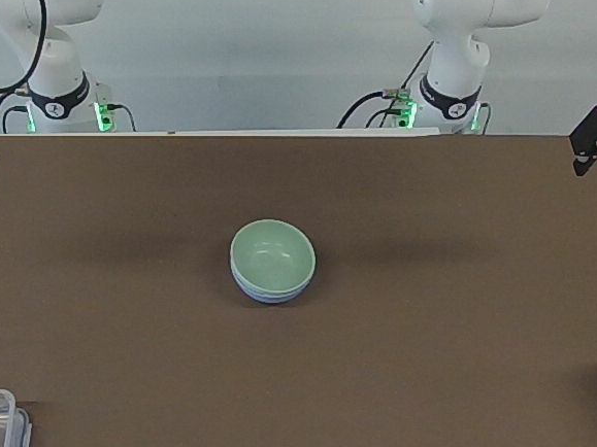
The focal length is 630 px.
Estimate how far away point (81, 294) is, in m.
1.032
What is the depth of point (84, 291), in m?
1.036
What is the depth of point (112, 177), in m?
1.178
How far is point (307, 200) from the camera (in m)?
1.155
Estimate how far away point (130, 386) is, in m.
0.940
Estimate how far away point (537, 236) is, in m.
1.113
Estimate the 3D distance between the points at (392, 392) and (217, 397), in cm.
26.0
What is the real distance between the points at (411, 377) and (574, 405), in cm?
23.9
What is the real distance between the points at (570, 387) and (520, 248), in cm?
26.0
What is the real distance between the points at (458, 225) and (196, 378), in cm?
54.0
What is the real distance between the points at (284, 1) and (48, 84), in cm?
75.1
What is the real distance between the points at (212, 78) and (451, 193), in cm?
98.3
